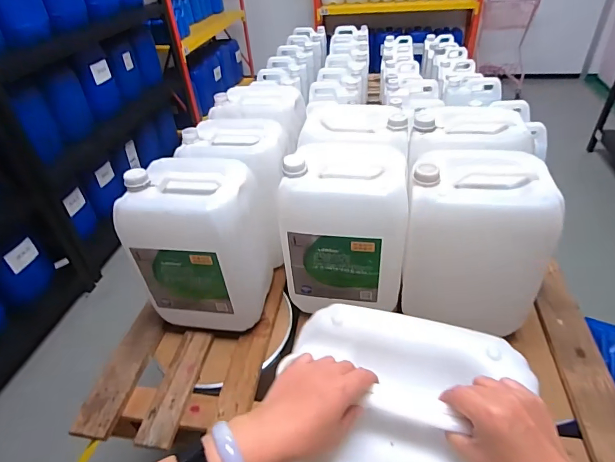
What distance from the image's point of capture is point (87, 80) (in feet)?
7.25

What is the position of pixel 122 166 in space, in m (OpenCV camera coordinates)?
(-1.212, -0.424, 2.562)

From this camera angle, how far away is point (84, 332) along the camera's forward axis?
216.4cm

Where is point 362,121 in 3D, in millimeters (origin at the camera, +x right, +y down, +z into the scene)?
(147, -294, 1049)

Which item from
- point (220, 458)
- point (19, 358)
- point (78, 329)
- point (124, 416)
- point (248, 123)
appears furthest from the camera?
point (78, 329)

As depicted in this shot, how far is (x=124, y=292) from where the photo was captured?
236.5 cm

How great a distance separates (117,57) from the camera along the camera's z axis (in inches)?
95.64

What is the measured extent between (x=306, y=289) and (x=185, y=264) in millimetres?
289

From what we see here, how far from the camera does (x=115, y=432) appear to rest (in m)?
0.87

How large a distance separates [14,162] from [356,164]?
162.8 centimetres

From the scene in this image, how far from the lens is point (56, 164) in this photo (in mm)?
1961

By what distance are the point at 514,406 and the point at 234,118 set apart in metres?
0.98

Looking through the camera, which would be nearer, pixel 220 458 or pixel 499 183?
pixel 220 458

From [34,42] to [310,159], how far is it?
1803 millimetres

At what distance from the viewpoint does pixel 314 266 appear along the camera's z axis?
88.6 centimetres

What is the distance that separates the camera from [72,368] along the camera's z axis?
82.43 inches

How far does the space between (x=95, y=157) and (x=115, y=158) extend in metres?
0.18

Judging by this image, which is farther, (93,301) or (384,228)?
(93,301)

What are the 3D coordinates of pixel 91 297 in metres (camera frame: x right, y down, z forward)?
(-1.213, 0.375, 2.193)

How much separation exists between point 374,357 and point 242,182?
0.53 m

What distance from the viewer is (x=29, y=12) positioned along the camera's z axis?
1833 mm

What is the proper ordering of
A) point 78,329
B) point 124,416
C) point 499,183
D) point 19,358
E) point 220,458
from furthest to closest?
1. point 78,329
2. point 19,358
3. point 124,416
4. point 499,183
5. point 220,458

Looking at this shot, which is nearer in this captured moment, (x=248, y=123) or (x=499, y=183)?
(x=499, y=183)
